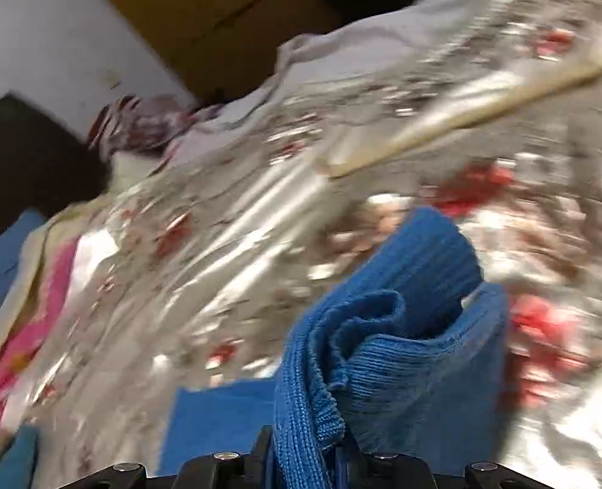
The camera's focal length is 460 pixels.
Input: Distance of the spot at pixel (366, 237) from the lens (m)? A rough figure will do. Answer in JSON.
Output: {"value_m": 0.43}
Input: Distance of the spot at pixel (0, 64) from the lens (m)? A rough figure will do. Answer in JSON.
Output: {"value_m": 1.39}
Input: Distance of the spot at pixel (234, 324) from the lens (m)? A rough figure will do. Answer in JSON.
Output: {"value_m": 0.46}
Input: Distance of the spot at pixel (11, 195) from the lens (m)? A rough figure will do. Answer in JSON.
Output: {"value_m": 1.16}
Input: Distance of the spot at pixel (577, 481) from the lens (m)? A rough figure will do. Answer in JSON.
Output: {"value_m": 0.18}
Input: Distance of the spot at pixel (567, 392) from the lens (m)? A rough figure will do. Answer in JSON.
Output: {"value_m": 0.22}
